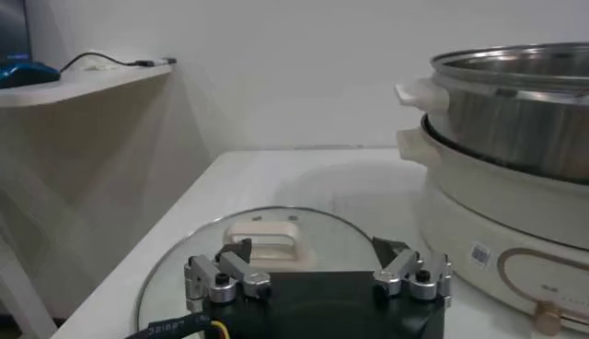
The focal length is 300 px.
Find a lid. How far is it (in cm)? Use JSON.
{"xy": [340, 249], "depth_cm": 38.9}
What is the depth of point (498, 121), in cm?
24.1
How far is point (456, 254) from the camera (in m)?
0.320
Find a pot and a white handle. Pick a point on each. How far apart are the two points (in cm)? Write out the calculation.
Pot: at (502, 98), depth ~ 23.3 cm
White handle: at (420, 94), depth ~ 30.3 cm
Difference across the image ~ 4.1 cm
Depth difference = 30.3 - 23.3 = 7.0 cm
Straight-line distance = sqrt(difference across the image**2 + depth difference**2) = sqrt(4.1**2 + 7.0**2) = 8.1 cm
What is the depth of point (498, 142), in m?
0.247
